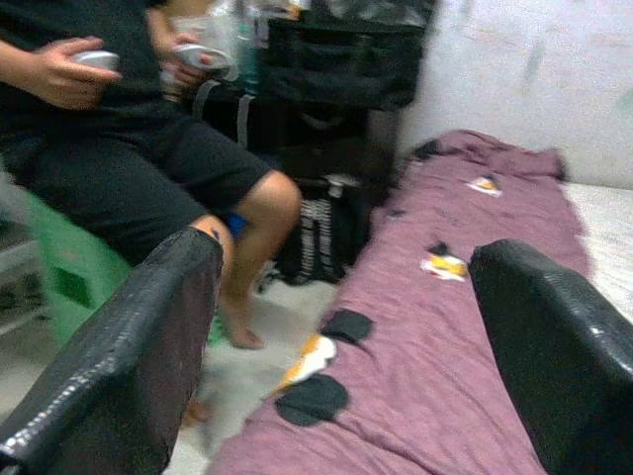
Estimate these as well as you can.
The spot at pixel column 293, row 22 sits one hundred eleven centimetres from the camera.
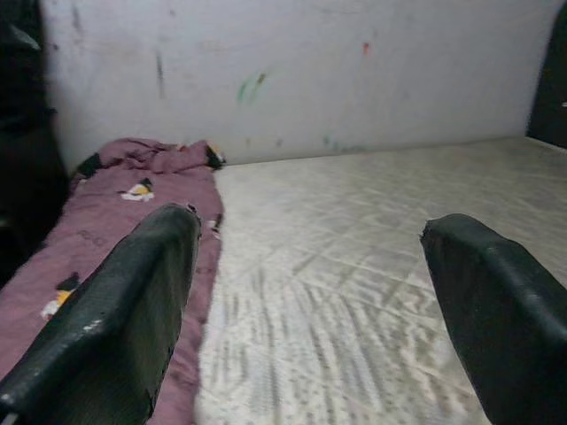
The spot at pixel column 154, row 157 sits one hundred twenty-four centimetres from the camera.
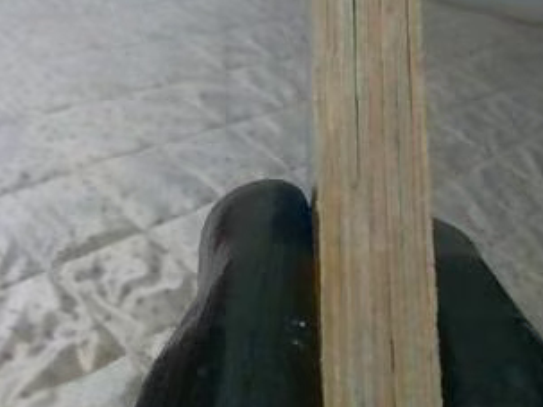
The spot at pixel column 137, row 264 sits fifty-eight centimetres from the camera.
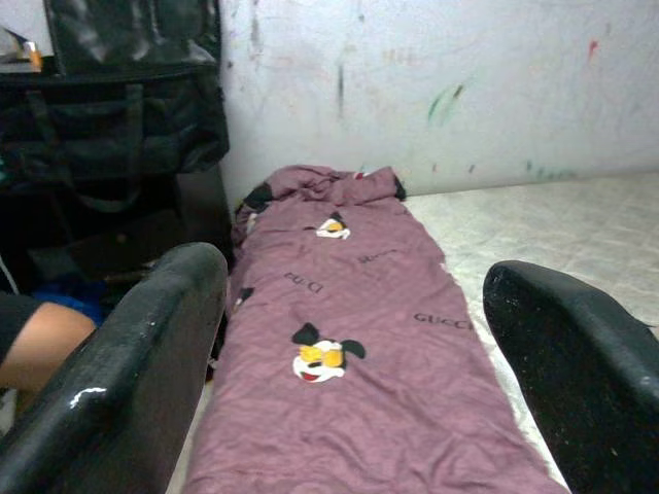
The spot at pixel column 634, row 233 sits ninety-seven centimetres from the camera.
